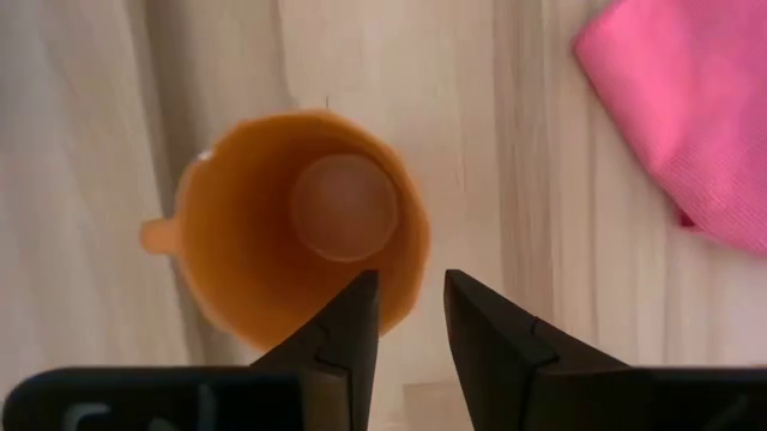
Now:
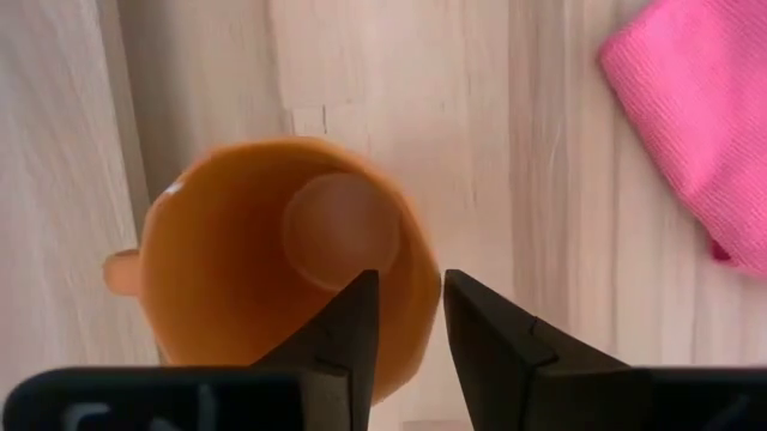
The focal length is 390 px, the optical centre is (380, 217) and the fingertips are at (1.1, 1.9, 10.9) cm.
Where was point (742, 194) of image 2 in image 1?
[702, 165]
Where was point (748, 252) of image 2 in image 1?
[710, 217]
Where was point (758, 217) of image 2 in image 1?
[717, 186]
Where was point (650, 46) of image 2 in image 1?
[617, 35]
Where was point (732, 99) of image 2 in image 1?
[692, 80]
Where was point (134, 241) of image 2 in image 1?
[160, 213]
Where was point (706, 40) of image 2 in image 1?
[667, 27]
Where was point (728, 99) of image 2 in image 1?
[688, 80]
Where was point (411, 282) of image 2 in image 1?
[406, 250]
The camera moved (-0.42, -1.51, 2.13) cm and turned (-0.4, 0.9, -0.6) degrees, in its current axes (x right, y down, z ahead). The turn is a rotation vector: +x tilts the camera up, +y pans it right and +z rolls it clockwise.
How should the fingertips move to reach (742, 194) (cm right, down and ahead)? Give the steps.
In image 1: (702, 165)
Lens distortion: small
Corrected for the turn = (702, 165) rotated by (0.4, -0.9, 0.6) degrees = (693, 166)
Shift in x = 693 - 742 = -49 px
Pixels from centre = 693 - 380 = 313 px
Depth = (focal length × move right - pixels from centre × move ahead) / shift = (390 × (-0.42) - 313 × 2.13) / (-49) = (-163.8 - 666.69) / (-49) = -830.49 / (-49) = 16.9 cm
Right of the camera ≈ 15.9 cm
Down from the camera ≈ -1.0 cm
Offset = (right, down, depth) - fingertips = (15.9, -1.0, 16.9) - (1.1, 1.9, 10.9) = (14.8, -2.9, 6.0) cm
Between the fingers? no
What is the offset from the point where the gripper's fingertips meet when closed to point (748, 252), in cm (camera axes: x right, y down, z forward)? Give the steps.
In image 1: (710, 217)
Lens distortion: small
Corrected for the turn = (710, 217) rotated by (0.4, -0.9, 0.6) degrees = (700, 218)
Shift in x = 700 - 748 = -48 px
Pixels from centre = 700 - 380 = 320 px
Depth = (focal length × move right - pixels from centre × move ahead) / shift = (390 × (-0.42) - 320 × 2.13) / (-48) = (-163.8 - 681.6) / (-48) = -845.4 / (-48) = 17.6 cm
Right of the camera ≈ 16.9 cm
Down from the camera ≈ 1.6 cm
Offset = (right, down, depth) - fingertips = (16.9, 1.6, 17.6) - (1.1, 1.9, 10.9) = (15.8, -0.3, 6.7) cm
Between the fingers? no
